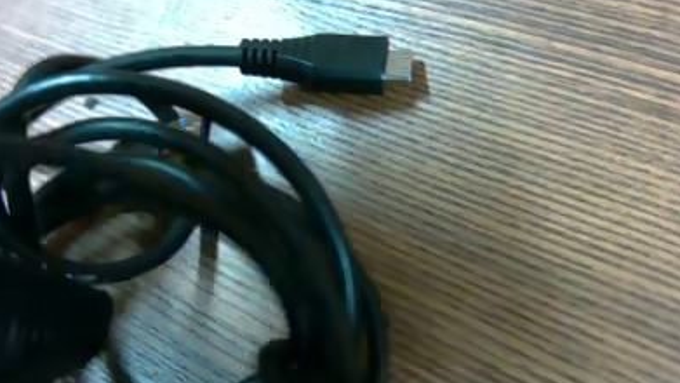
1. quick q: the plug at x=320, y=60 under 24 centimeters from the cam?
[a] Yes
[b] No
a
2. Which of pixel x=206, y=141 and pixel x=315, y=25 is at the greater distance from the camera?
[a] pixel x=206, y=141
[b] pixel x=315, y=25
b
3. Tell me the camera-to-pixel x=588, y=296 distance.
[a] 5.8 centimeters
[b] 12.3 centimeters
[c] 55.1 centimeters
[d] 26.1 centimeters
b
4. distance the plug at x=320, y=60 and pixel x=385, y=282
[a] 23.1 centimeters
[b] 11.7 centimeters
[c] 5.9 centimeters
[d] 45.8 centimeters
c
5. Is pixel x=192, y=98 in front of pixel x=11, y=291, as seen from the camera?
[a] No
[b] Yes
a
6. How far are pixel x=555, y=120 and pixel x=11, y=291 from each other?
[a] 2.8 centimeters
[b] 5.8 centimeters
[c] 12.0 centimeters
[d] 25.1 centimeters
c
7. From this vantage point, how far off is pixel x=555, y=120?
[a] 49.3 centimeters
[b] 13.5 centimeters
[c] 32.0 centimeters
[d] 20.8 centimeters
b
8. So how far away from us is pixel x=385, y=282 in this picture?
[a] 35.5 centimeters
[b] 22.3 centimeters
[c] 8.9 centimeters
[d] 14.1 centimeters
d
